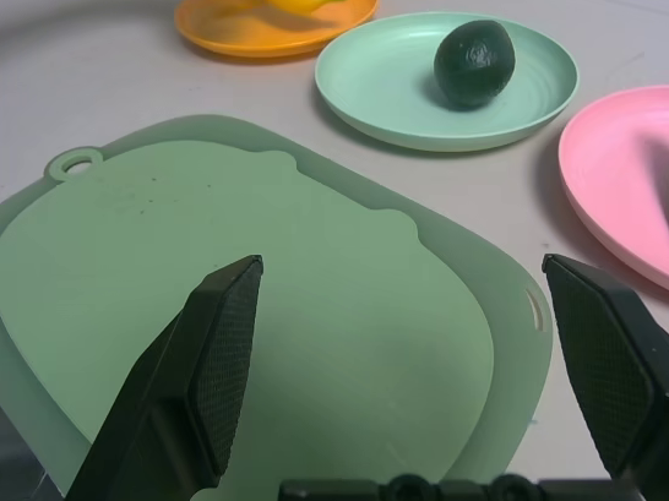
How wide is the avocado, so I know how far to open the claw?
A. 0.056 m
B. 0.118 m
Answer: A
